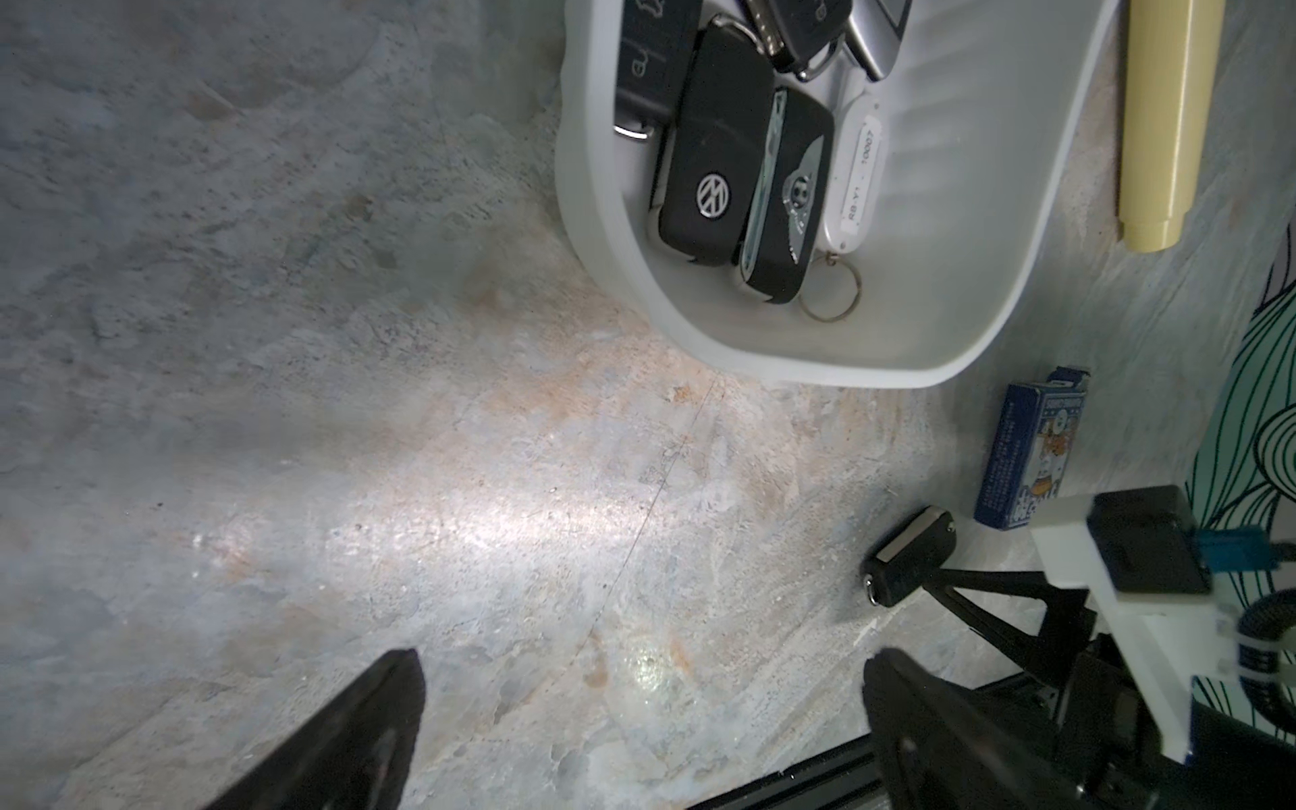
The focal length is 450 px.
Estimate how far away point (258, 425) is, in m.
0.125
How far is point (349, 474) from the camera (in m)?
0.138
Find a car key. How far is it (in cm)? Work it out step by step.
Location: (915, 549)
Opposite edges: (892, 533), (927, 579)
Size in the image = sqrt((927 - 892)**2 + (579 - 533)**2) = 58 px
Actual size ~ 3.6 cm
Depth = focal length * actual size / size in the image = 450 * 3.6 / 58 = 27.9 cm
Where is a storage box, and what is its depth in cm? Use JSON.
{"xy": [1041, 406], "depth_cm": 27.7}
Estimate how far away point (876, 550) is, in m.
0.268
